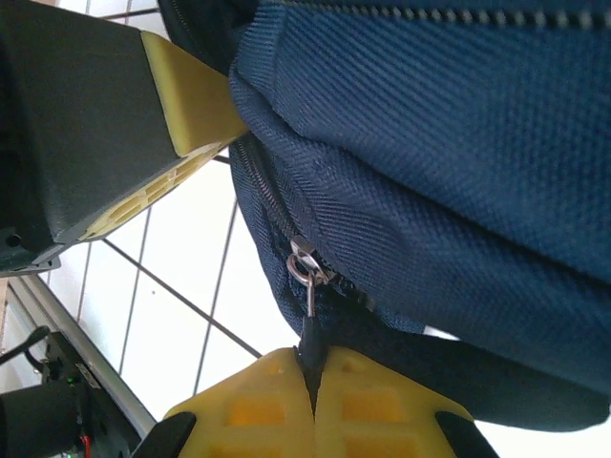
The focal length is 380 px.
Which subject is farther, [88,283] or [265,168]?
[88,283]

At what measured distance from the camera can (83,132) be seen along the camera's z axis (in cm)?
9.0

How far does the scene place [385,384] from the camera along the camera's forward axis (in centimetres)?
7.1

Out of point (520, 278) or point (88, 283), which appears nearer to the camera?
point (520, 278)

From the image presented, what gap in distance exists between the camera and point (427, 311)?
0.07m

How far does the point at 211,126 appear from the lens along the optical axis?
0.11m

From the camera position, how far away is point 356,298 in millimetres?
103

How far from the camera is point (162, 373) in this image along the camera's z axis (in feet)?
0.90

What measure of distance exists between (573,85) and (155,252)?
28.6 centimetres

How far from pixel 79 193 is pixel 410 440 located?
0.288ft

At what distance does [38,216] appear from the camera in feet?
0.30

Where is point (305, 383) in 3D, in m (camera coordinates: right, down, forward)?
(0.000, 0.029, 0.073)

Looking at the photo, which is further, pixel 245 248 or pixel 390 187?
pixel 245 248

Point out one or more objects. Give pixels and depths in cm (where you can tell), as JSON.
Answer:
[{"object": "metal slider", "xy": [303, 262]}, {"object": "white tiled worktop", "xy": [181, 305], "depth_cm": 26.2}, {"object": "navy student bag", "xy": [458, 153], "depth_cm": 5.1}]

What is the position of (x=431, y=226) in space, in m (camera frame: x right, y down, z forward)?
(0.020, -0.001, 0.060)

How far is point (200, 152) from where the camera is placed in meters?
0.11

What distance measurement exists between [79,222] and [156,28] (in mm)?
269

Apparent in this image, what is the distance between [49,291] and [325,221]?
47.5 cm
